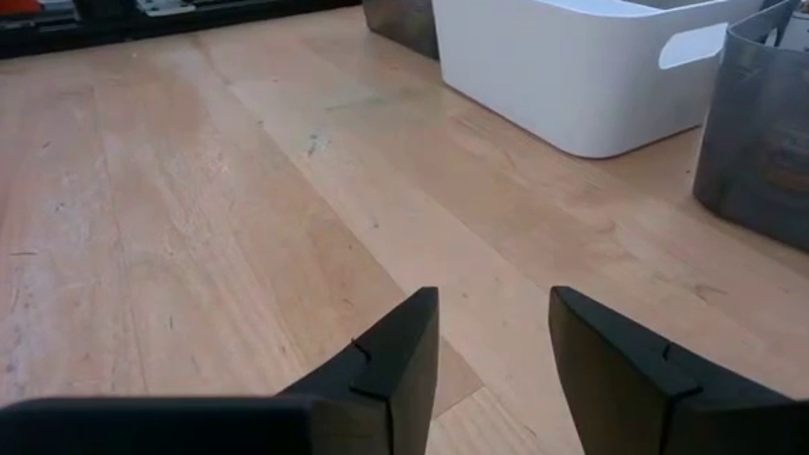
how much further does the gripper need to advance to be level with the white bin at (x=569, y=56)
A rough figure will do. approximately 17 centimetres
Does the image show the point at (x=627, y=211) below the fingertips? no
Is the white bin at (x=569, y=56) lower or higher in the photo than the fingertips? higher
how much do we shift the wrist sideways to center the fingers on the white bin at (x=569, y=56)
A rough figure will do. right by 5 centimetres
